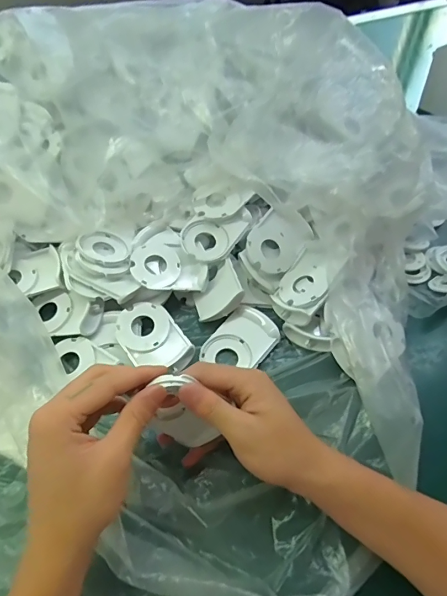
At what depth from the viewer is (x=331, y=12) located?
16.18 inches

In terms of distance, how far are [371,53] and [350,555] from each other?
0.450m

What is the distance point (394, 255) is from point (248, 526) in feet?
1.041

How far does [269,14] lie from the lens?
1.403 ft

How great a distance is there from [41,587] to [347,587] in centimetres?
20.4

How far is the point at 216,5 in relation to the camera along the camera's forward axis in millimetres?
559

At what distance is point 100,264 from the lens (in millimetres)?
430

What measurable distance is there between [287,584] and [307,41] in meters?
0.473

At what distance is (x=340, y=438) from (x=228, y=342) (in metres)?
0.140

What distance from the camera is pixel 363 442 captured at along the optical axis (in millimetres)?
354

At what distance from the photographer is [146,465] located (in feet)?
1.139

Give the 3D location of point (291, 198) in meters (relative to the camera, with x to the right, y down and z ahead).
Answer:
(0.062, -0.092, 0.382)

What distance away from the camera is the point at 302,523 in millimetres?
327

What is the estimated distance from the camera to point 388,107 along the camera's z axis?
1.317 feet

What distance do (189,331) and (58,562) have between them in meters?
0.246

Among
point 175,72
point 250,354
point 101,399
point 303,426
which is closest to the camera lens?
point 101,399

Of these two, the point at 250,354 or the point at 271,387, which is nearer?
the point at 271,387

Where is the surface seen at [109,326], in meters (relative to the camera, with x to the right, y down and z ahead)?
(-0.119, 0.030, 0.431)

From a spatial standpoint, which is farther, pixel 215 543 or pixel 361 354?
pixel 361 354

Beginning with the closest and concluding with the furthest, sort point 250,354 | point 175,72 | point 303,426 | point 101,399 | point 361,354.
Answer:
point 101,399 → point 303,426 → point 361,354 → point 250,354 → point 175,72

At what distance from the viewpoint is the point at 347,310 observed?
38.5 centimetres

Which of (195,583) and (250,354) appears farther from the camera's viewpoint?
(250,354)

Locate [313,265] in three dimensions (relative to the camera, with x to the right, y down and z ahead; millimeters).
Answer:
(96, -35, 442)
